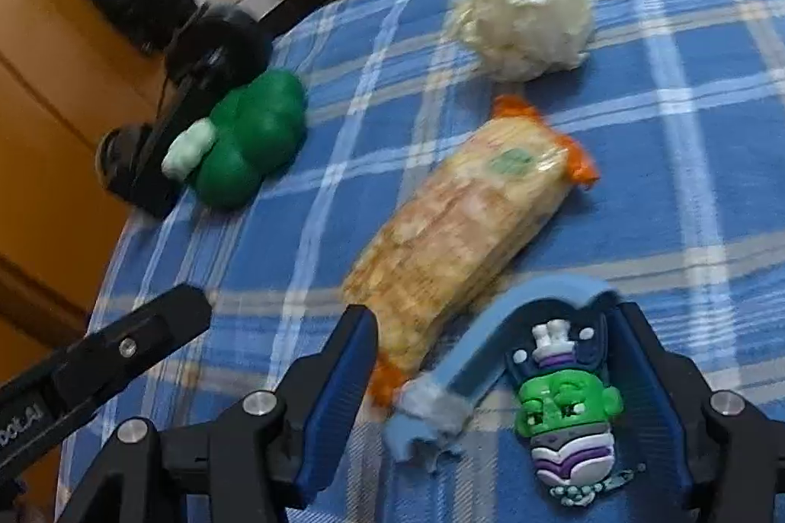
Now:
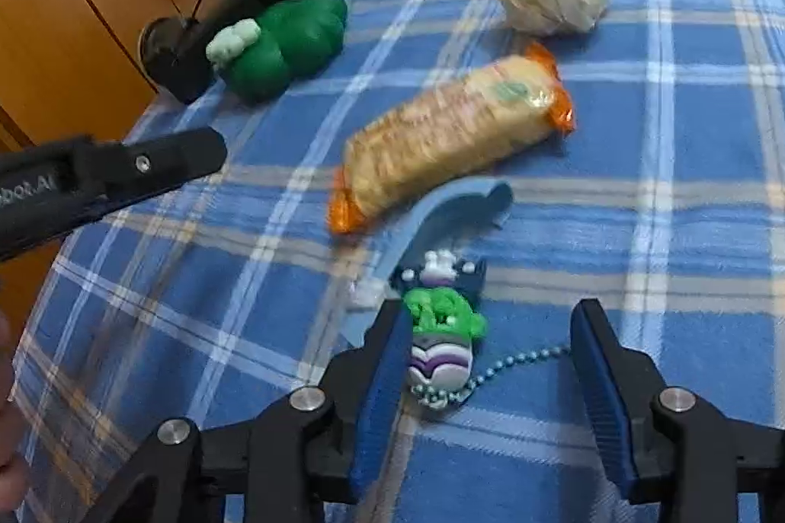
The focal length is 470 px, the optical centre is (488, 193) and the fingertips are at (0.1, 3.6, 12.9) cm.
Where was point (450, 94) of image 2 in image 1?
[442, 191]
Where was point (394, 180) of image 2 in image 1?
[426, 318]
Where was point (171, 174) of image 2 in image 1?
[158, 349]
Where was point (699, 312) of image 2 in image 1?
[777, 401]
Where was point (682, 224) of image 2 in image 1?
[742, 297]
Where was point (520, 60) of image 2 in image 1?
[510, 121]
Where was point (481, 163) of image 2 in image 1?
[511, 256]
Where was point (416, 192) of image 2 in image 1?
[455, 316]
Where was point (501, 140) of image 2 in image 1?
[526, 222]
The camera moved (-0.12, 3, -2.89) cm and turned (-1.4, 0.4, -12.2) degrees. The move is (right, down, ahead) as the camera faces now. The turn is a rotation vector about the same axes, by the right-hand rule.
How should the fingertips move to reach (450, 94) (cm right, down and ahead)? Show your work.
Match in image 1: (442, 191)
Lens distortion: small
Without the rotation = (442, 191) rotated by (1.4, -0.4, 12.2) degrees = (441, 170)
Disparity in y = 170 − 94 = 76 px
Pixels from centre = 170 − 193 = -23 px
Depth = (focal length × move down − pixels from centre × move ahead) / disparity = (470 × 3 − (-23) × (-2.89)) / 76 = (1410 − 66.47) / 76 = 1343.53 / 76 = 17.7 cm
Right of the camera = (x − centre x) × depth / focal length = (450 − 488) × 17.7 / 470 = -1.4 cm
Down from the camera = (y − centre y) × depth / focal length = (94 − 193) × 17.7 / 470 = -3.7 cm
From the fingertips = (right, down, depth) − fingertips = (-1.4, -3.7, 17.7) − (0.1, 3.6, 12.9) = (-1.5, -7.3, 4.8) cm
Would closing now pinch that exact spot? no
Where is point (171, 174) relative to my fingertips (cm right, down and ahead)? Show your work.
Match in image 1: (158, 349)
Lens distortion: too large to triangulate
Estimated depth ≈ 13.1 cm
Right of the camera ≈ -10.6 cm
Down from the camera ≈ -0.6 cm
From the fingertips = (right, down, depth) − fingertips = (-10.6, -0.6, 13.1) − (0.1, 3.6, 12.9) = (-10.7, -4.2, 0.2) cm
Would closing now pinch that exact spot? no
